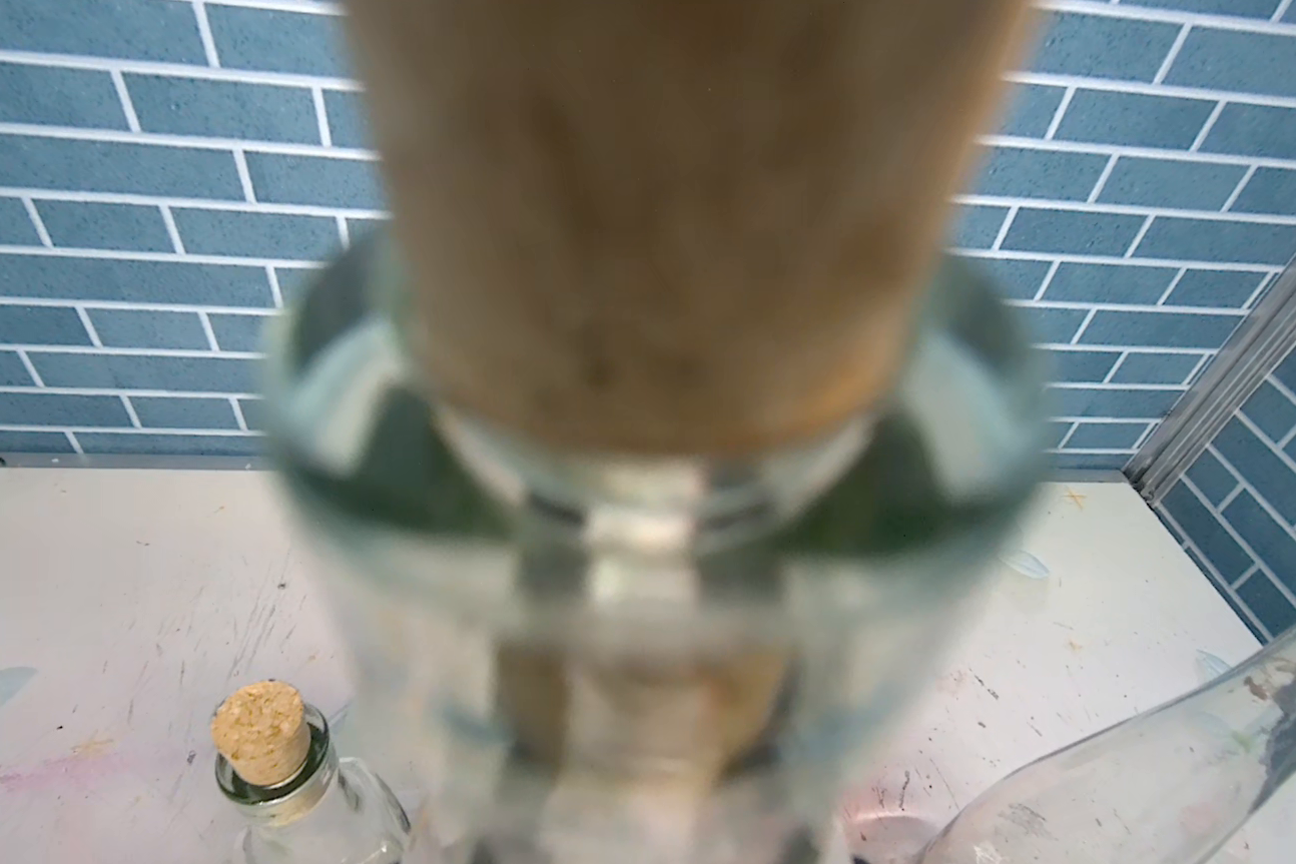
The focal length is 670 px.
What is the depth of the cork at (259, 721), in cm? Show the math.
True size ≈ 2.7 cm
Opposite edges: (235, 691), (298, 770)
Size in the image = √((298 - 235)² + (770 - 691)²) = 101 px
Depth = focal length × true size / size in the image = 670 × 2.7 / 101 = 17.9 cm
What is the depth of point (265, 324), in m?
0.549
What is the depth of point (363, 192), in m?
0.482
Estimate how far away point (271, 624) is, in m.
0.504
